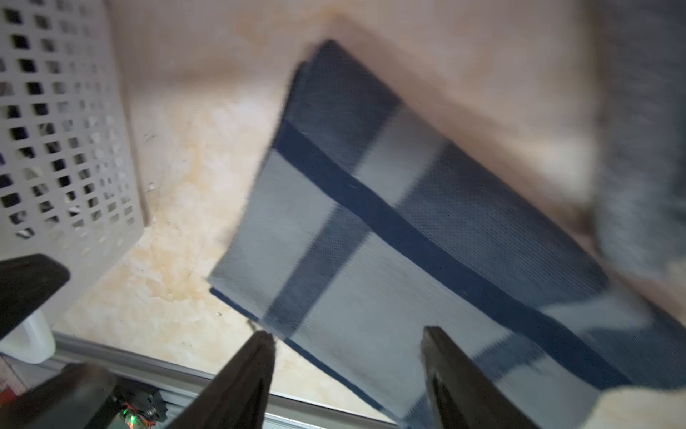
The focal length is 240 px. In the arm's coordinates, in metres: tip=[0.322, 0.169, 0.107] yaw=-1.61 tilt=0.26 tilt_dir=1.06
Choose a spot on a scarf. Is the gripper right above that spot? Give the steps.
Scarf: at (371, 241)
Where the gripper would land: (370, 247)
Gap right in the image ~ 0.001 m
Gap up in the image ~ 0.005 m
Image right, in the arm's axes = (cos(yaw), sin(yaw)) = (cos(-1.61), sin(-1.61)) = (-0.039, -0.999)
Image up, in the arm's axes = (-sin(yaw), cos(yaw)) = (0.999, -0.039)
Move = gap right * image right + gap up * image up = 0.001 * (-0.039, -0.999) + 0.005 * (0.999, -0.039) = (0.005, -0.001) m
New position = tip + move = (0.322, 0.169) + (0.005, -0.001) = (0.327, 0.168) m
Length of the move = sqrt(0.005**2 + (-0.001)**2) = 0.005 m
Lined up (within 0.02 m)? 0.005 < 0.02, so yes
